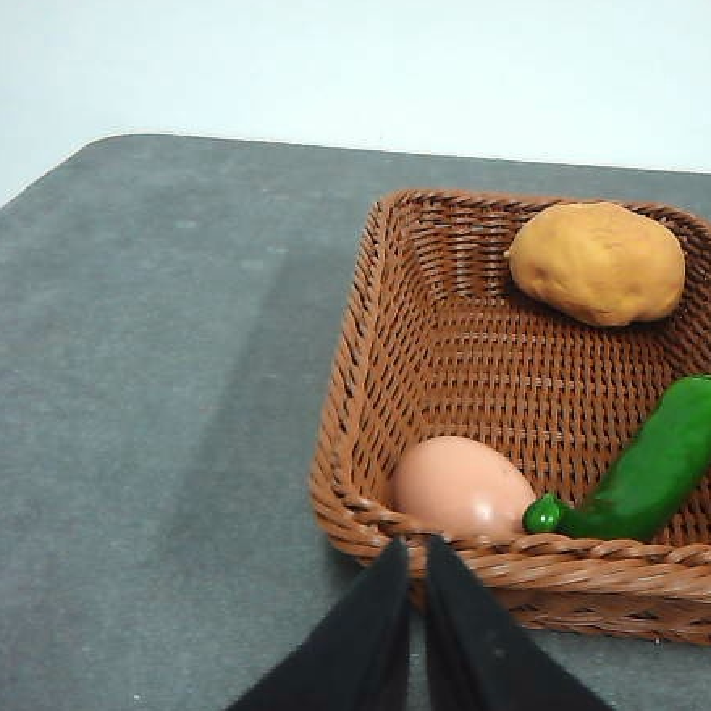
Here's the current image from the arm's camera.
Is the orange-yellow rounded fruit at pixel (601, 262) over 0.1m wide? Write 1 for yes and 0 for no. 0
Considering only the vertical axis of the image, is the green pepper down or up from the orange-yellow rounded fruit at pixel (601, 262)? down
